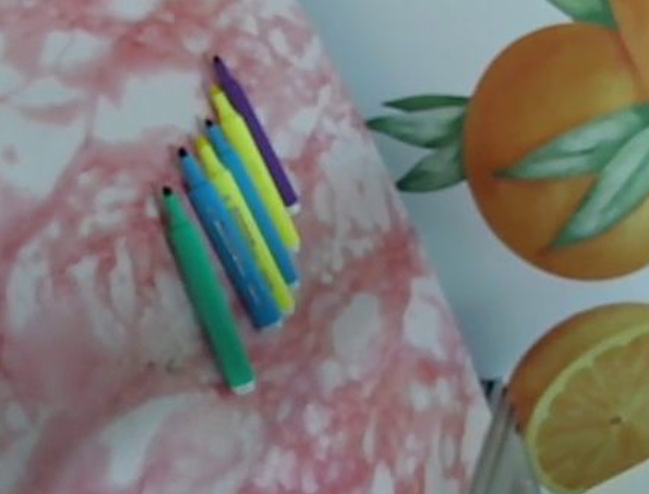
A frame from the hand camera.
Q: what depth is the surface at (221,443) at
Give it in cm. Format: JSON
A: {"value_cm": 33.5}
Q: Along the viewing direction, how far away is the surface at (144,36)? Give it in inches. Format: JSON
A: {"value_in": 15.0}
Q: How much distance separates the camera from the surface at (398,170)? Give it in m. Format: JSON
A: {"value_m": 0.686}
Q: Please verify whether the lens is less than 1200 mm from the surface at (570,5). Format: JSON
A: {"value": true}
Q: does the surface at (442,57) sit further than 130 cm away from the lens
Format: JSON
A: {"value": false}
